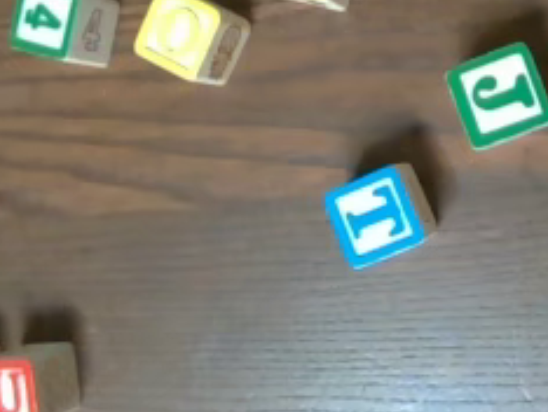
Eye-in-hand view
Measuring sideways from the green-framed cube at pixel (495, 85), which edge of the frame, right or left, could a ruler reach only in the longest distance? left
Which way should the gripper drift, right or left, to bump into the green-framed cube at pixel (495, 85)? right
